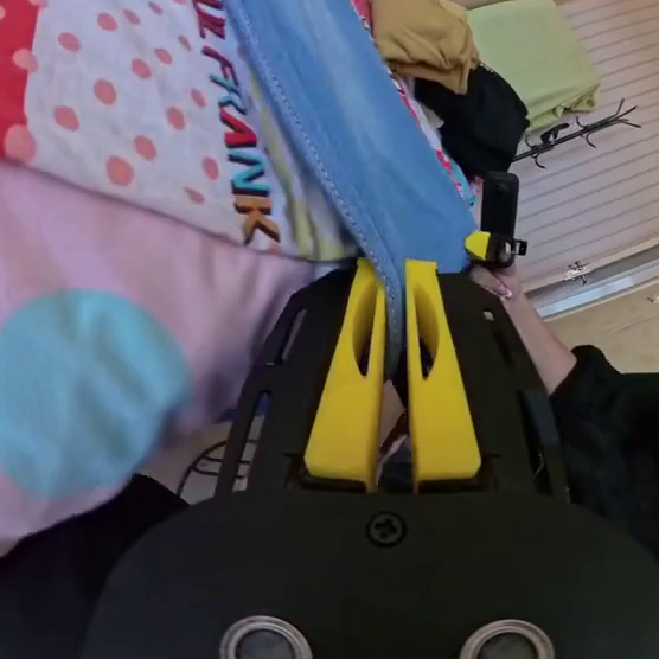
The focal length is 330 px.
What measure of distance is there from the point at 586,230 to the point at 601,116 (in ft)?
3.216

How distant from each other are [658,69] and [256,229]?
3.455 metres

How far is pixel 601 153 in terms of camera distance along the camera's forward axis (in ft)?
5.867

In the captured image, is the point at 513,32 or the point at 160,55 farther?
the point at 513,32

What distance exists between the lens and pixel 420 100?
0.716 m

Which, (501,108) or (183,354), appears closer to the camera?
(183,354)

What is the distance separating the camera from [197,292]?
13.2 cm

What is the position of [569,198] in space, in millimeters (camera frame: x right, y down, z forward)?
(1919, -1016, 2081)

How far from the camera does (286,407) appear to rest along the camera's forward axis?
0.080 meters

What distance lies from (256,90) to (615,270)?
273.2 centimetres

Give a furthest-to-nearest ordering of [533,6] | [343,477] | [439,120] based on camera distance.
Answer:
[533,6]
[439,120]
[343,477]

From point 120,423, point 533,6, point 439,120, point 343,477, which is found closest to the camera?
point 343,477

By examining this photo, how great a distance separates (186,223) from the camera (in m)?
0.123

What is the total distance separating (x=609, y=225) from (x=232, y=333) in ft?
9.840

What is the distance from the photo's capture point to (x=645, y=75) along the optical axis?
1311 mm

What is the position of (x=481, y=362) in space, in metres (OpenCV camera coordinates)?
(0.039, 0.009, 0.081)

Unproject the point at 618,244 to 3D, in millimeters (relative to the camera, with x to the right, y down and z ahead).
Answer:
(2305, -606, 1962)

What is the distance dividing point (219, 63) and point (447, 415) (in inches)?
7.69

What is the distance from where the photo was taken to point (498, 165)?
0.877 m

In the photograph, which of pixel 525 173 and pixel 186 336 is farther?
pixel 525 173

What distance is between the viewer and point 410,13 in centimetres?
54.4

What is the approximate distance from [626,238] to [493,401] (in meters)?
3.034

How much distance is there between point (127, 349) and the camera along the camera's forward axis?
108mm
